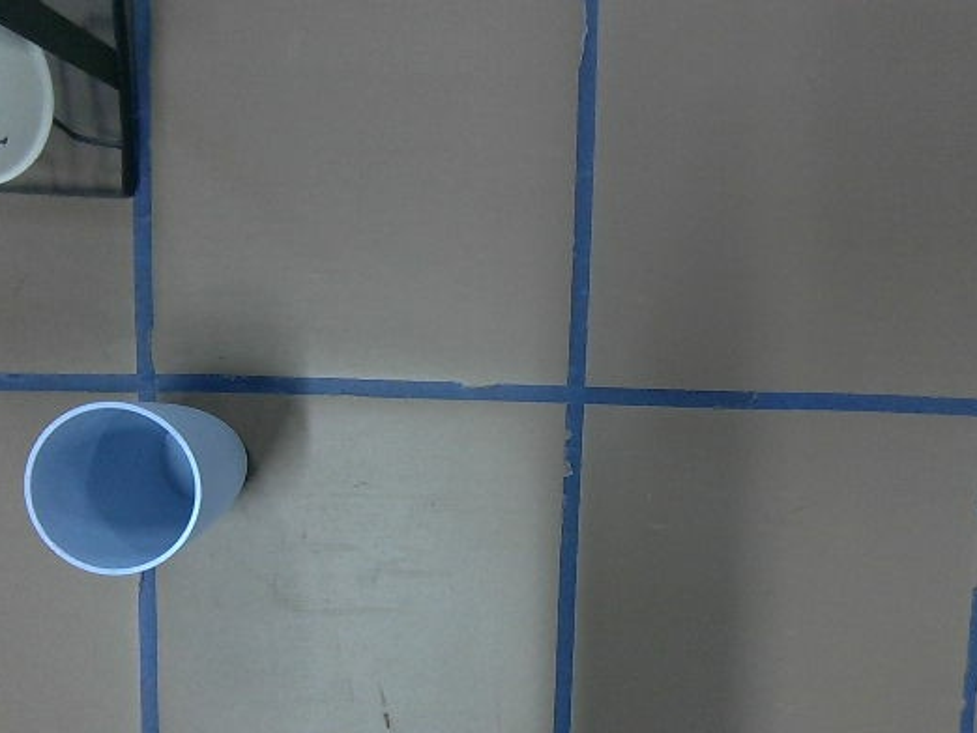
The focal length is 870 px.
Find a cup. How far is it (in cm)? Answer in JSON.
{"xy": [128, 477], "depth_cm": 46.4}
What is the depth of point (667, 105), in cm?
47.0
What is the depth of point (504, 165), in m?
0.473
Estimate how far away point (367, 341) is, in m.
0.482
